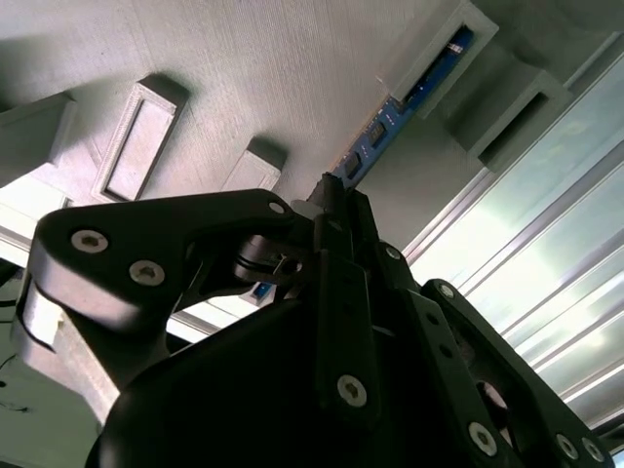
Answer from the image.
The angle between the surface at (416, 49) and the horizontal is 89°.
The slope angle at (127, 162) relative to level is 0°.
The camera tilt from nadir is 34°.
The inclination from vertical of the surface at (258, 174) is 80°.
